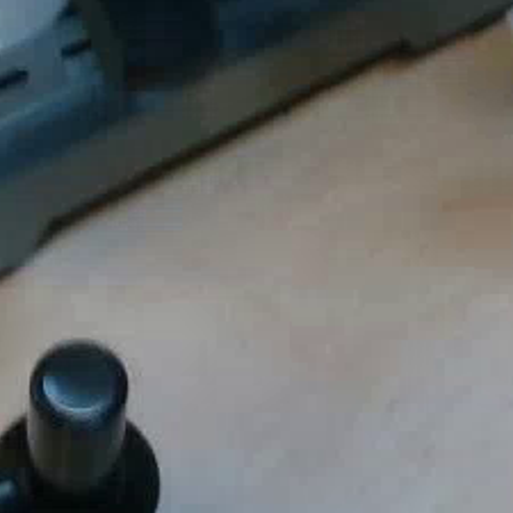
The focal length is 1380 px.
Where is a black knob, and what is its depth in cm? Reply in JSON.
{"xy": [69, 486], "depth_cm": 36.7}
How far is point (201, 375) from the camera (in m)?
0.424
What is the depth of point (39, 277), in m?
0.442
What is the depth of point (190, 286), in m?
0.445
